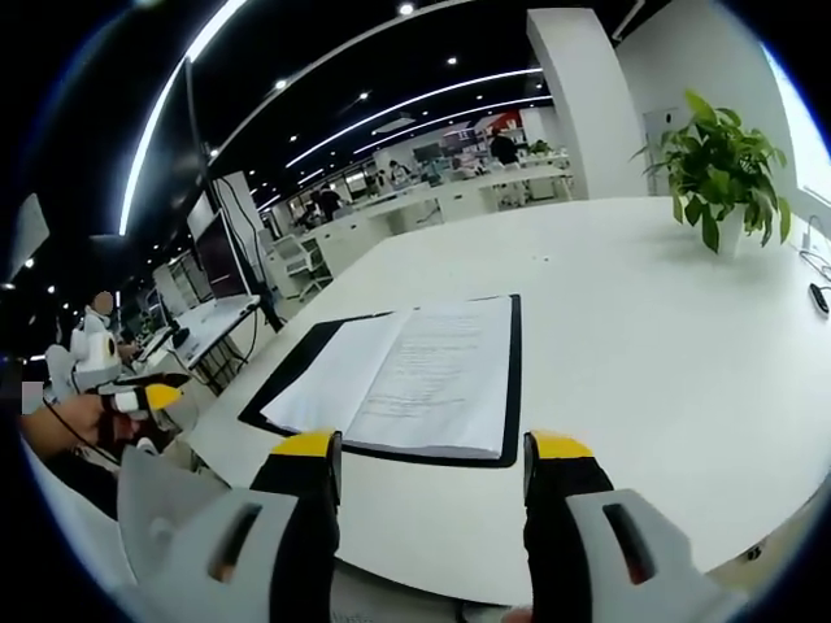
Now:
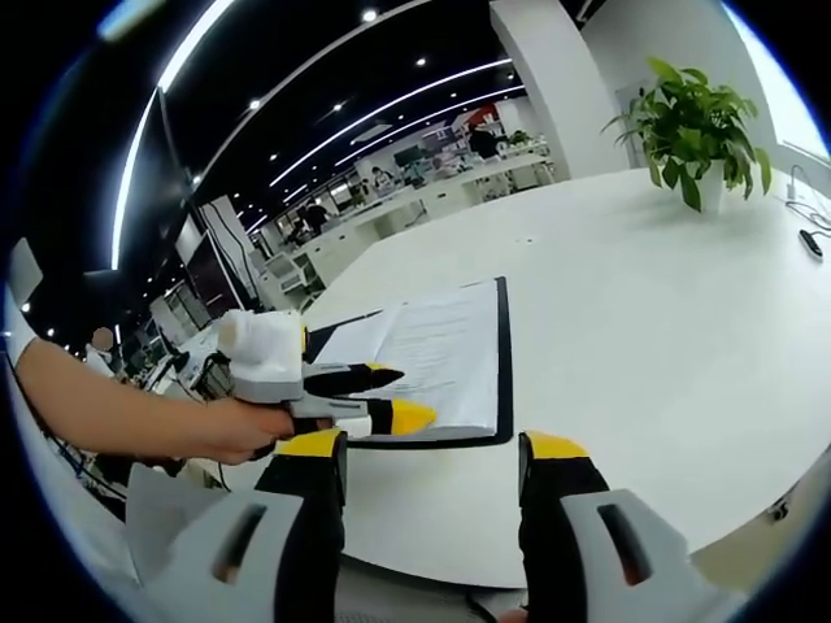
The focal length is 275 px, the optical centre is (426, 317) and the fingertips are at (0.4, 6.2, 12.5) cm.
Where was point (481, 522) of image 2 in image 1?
[480, 538]
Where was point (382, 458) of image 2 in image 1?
[382, 467]
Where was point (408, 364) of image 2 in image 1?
[416, 374]
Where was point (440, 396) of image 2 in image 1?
[448, 413]
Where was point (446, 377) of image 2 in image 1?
[455, 393]
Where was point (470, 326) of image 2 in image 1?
[482, 342]
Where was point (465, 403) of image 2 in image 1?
[473, 423]
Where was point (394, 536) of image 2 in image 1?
[391, 545]
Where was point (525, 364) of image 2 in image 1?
[534, 379]
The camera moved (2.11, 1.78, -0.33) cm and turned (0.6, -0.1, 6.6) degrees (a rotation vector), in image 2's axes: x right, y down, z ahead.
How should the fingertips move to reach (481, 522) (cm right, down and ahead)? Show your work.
Same point in image 1: (480, 538)
Lens distortion: too large to triangulate
Depth: about 16.9 cm
Right of the camera: about 4.3 cm
Down from the camera: about 16.1 cm
Offset = (right, down, depth) - fingertips = (4.3, 16.1, 16.9) - (0.4, 6.2, 12.5) = (3.9, 9.9, 4.4) cm
Would the fingertips close on that exact spot? no
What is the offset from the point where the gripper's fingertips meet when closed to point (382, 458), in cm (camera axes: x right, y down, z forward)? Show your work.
Same point in image 1: (382, 467)
Lens distortion: too large to triangulate
Depth: about 26.3 cm
Right of the camera: about -4.7 cm
Down from the camera: about 15.1 cm
Offset = (right, down, depth) - fingertips = (-4.7, 15.1, 26.3) - (0.4, 6.2, 12.5) = (-5.1, 8.9, 13.8) cm
Would the fingertips close on that exact spot? no
